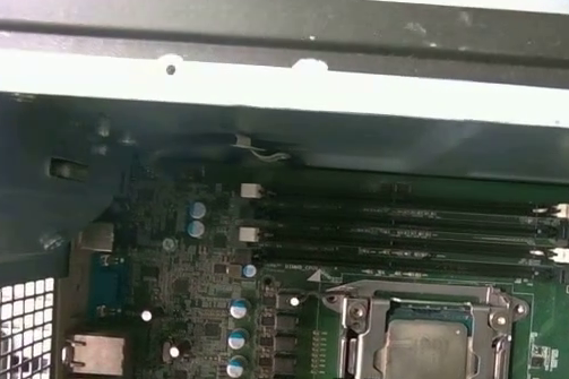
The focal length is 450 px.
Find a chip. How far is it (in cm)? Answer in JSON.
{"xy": [425, 364], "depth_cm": 21.6}
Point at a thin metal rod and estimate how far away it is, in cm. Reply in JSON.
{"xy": [419, 284], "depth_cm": 22.2}
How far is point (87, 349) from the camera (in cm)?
19.3
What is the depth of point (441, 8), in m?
0.072
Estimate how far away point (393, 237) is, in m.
0.222
